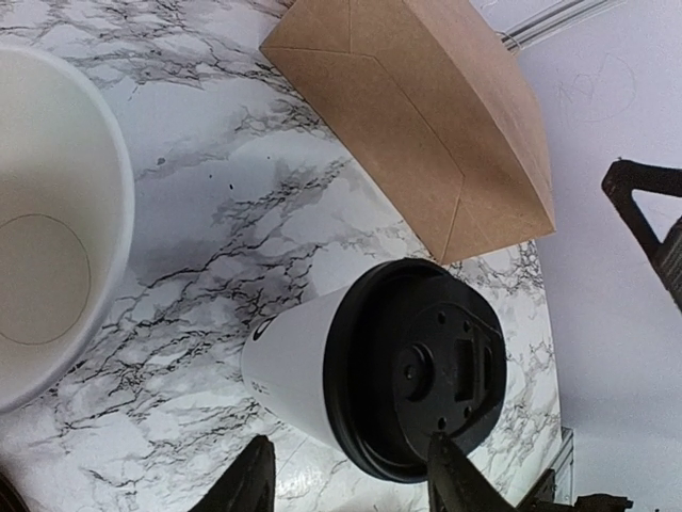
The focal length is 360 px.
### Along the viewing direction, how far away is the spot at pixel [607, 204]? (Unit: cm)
~47.1 centimetres

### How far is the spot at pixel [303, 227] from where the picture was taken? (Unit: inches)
~9.9 inches

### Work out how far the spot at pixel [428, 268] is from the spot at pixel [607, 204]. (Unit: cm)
~51.8 centimetres

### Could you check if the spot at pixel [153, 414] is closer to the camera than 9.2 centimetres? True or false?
false

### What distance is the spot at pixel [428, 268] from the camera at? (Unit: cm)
~13.9 centimetres

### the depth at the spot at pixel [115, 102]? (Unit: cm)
~17.9 centimetres

